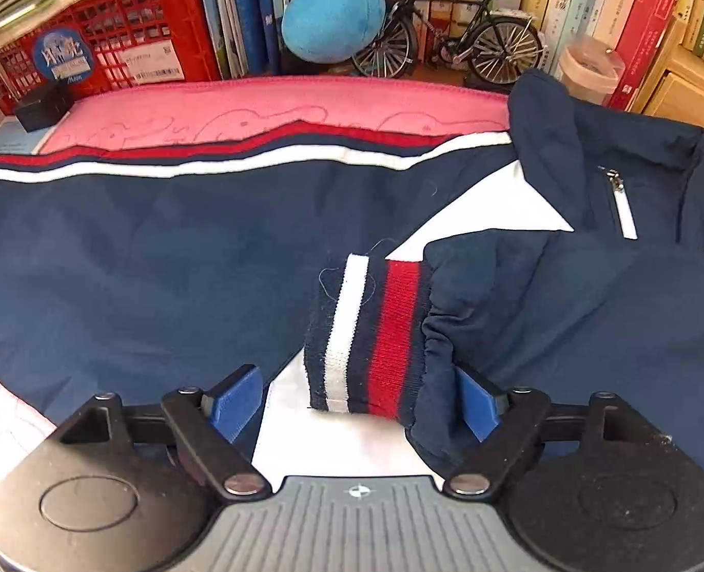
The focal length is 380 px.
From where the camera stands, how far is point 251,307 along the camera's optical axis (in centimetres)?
18.9

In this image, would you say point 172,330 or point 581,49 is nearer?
point 172,330

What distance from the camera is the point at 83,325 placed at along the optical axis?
0.19 metres

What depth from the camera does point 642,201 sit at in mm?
210

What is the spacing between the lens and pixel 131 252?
0.680 ft

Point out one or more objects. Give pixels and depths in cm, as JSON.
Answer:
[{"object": "lidded cup", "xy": [591, 68], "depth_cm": 22.8}, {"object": "navy jacket", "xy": [130, 265], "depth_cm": 20.3}, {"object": "blue plush ball", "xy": [332, 16], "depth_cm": 21.4}, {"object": "model bicycle", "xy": [460, 55], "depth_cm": 26.3}, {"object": "red crate", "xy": [119, 34], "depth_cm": 24.8}]

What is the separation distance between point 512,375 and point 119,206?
260 millimetres

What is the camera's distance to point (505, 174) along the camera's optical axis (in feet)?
0.69

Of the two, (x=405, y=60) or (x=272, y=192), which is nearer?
(x=272, y=192)

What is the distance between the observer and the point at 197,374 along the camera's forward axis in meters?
0.17

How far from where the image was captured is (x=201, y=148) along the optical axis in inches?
9.76

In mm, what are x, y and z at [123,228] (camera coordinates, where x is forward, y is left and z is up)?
(216, 151, 37)

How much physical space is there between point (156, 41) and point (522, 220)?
0.33m

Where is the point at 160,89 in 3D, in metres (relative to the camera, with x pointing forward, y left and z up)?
(0.296, 0.185, 0.187)

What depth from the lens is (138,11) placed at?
0.22 metres

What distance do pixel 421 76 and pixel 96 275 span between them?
28.5cm

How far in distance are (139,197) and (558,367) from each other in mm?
270
